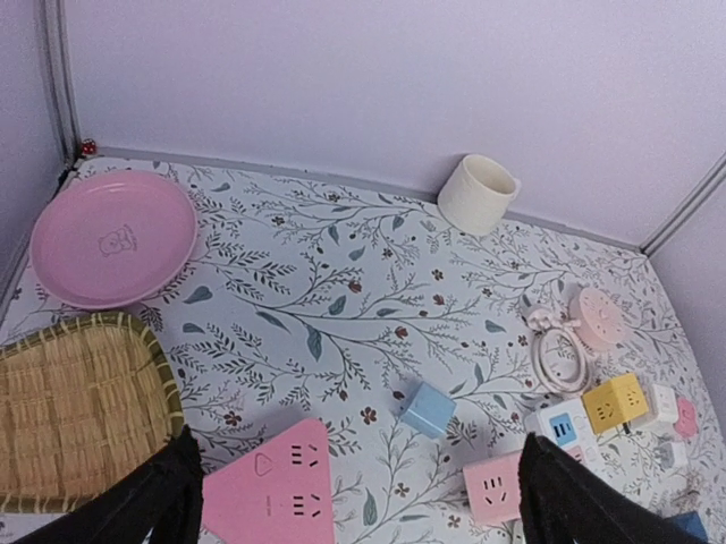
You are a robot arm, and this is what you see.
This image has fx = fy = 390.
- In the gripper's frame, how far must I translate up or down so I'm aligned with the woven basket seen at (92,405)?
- 13.9 centimeters down.
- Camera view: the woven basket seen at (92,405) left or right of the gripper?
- Left.
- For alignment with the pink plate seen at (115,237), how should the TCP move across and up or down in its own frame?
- 27.9 centimeters left / 4.5 centimeters down.
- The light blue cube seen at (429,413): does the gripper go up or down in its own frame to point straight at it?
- Down.
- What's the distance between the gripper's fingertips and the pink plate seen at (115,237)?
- Around 40.6 centimeters.
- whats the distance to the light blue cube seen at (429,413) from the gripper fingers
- Around 27.0 centimeters.
